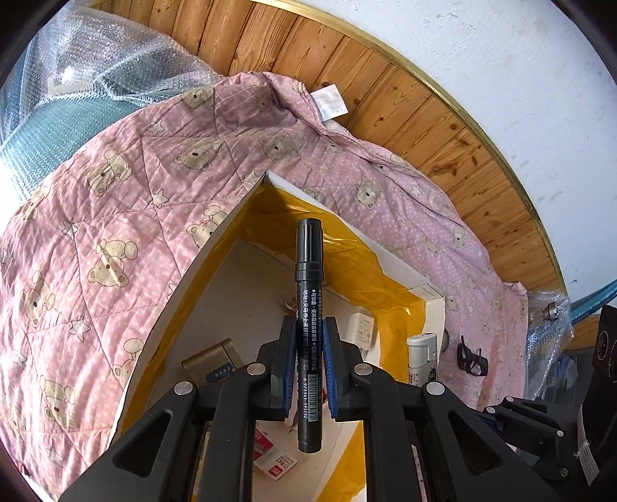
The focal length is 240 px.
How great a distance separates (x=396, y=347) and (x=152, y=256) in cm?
29.9

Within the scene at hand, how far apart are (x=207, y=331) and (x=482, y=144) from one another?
0.557 metres

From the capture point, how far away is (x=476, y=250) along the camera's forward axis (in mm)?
493

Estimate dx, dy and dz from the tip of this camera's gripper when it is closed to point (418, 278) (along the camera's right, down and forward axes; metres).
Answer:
(0.110, -0.017, 0.088)

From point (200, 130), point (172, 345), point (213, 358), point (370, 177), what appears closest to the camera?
point (213, 358)

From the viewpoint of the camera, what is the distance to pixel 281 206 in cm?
20.7

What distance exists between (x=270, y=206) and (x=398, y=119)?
34.1cm

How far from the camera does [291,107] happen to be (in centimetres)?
37.3

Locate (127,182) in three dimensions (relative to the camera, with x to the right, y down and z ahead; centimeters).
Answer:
(-22.1, -9.6, 21.3)

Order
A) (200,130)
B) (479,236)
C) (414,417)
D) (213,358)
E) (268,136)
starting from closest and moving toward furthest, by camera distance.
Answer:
(414,417), (213,358), (200,130), (268,136), (479,236)

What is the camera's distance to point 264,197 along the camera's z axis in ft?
0.667

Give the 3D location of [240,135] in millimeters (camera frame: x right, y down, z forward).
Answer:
(-107, -199, 325)

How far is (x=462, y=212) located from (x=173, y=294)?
61.0 cm

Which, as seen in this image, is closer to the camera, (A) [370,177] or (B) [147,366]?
(B) [147,366]

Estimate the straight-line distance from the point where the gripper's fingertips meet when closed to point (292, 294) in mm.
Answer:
153

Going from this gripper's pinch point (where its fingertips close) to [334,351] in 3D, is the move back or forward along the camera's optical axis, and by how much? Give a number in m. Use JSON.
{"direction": "back", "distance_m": 0.038}

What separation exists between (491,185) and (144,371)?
0.643 meters

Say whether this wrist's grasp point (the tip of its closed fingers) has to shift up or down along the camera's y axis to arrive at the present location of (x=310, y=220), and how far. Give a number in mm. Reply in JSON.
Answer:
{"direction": "up", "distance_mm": 57}

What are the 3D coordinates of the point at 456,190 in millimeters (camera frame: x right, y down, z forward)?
(341, -163, 453)

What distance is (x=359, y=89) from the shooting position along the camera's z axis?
343 mm

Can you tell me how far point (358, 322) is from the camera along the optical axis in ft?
0.945

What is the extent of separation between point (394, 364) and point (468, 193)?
0.436 metres

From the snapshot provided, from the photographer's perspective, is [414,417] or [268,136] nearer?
[414,417]

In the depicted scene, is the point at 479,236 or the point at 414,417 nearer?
the point at 414,417

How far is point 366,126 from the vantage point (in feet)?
1.329

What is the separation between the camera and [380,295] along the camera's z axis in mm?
269

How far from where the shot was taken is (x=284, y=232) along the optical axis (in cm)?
23.9
